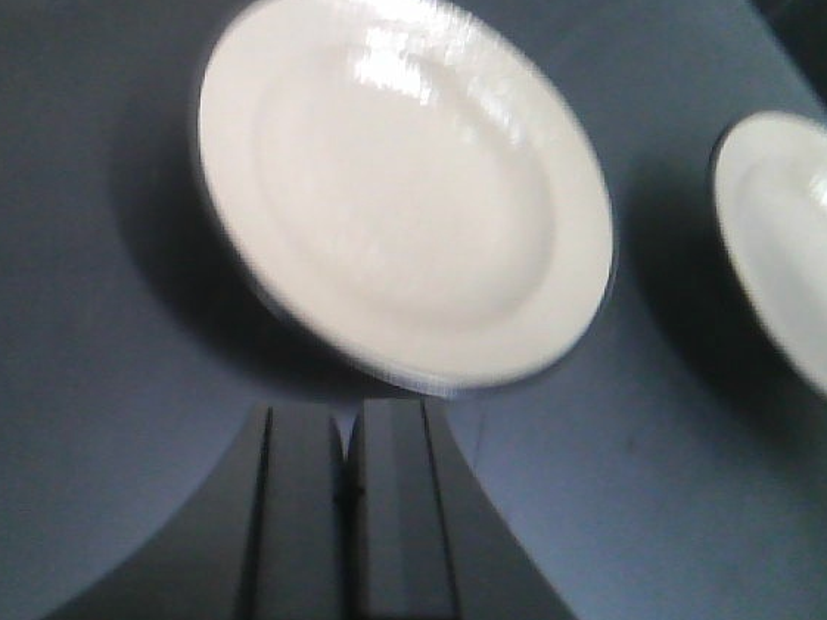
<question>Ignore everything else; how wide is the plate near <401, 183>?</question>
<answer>21.0 centimeters.</answer>
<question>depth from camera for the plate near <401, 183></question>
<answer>35.6 centimeters.</answer>
